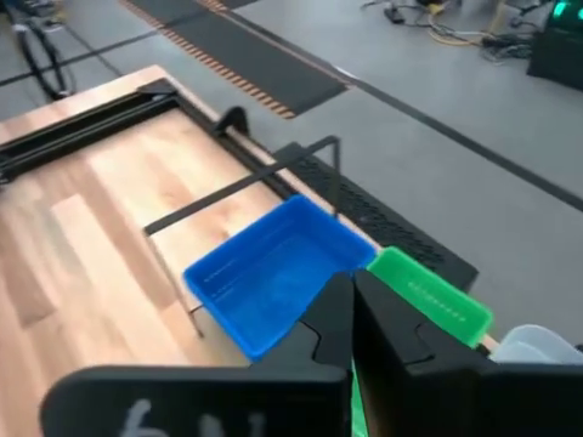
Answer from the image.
what depth is the blue basket @ (270, 273) at
I need it in cm. Don't guess: give 'None' if it isn't shown.
45 cm
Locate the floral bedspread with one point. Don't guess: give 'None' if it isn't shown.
None
Could you estimate how far the surface at (407, 39) is from the camera (cm)?
283 cm
How far is the surface at (442, 33) from me, looking through this camera (cm)?
287 cm
